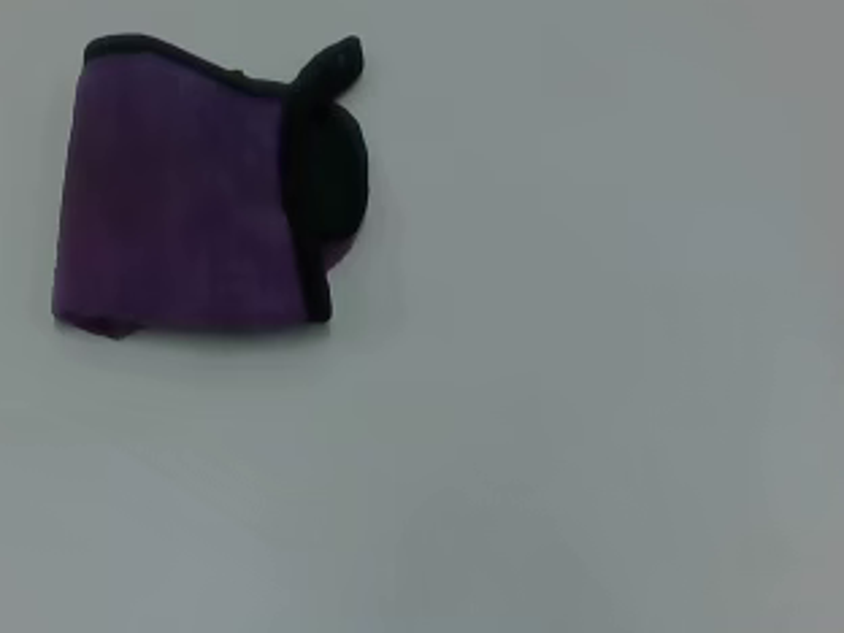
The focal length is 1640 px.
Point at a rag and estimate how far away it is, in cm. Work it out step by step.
Position in the image: (201, 198)
Edge pixels: (64, 184), (370, 188)
Apparent span = √((370 − 64)² + (188 − 184)²) = 306 px
Physical span ≈ 11.4 cm
Depth = focal length × physical span ÷ apparent span = 1640 × 11.4 ÷ 306 = 61.1 cm
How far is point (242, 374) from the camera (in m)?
0.564
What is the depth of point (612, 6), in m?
0.663
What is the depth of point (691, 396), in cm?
56.4
